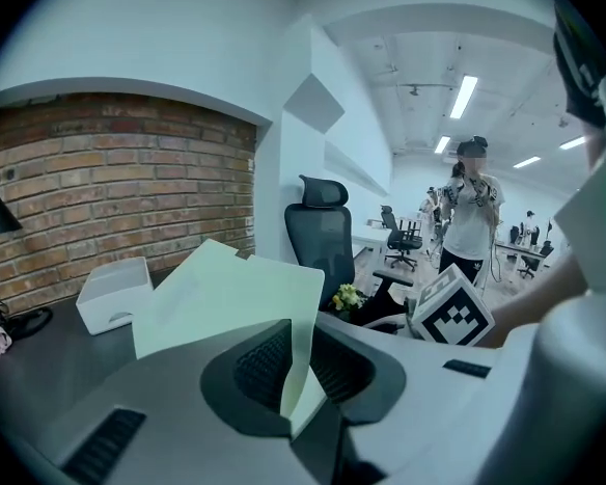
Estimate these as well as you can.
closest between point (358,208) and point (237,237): point (237,237)
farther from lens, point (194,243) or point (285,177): point (285,177)
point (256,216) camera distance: 87cm
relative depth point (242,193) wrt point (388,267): -179cm
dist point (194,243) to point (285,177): 54cm
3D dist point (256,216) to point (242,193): 15cm
